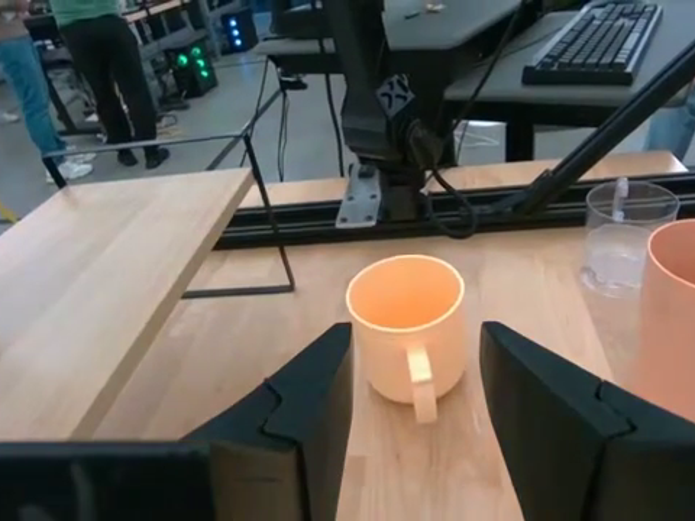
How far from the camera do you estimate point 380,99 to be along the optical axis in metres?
0.466

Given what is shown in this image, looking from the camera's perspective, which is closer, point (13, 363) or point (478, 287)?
point (13, 363)

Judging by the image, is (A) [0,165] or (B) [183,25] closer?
(A) [0,165]

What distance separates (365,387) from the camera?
1.274ft

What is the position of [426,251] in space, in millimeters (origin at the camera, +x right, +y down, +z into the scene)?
(91, -11, 532)

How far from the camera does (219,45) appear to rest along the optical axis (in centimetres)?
531.6

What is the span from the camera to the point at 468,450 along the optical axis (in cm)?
32.3

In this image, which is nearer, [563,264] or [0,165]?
[563,264]

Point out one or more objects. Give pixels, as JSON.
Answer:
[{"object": "orange handled mug", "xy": [406, 327]}]

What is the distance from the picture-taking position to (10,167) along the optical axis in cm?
384.1

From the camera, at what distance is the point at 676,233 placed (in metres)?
0.281

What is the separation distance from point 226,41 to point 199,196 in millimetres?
5641

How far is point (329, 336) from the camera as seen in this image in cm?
9.7

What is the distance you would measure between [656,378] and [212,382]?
35.1cm

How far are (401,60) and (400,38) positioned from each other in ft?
0.181

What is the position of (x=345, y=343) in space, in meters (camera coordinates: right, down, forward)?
(0.000, 0.016, 0.092)

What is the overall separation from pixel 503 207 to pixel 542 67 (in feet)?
1.000

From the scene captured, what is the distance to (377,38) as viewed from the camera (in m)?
0.445
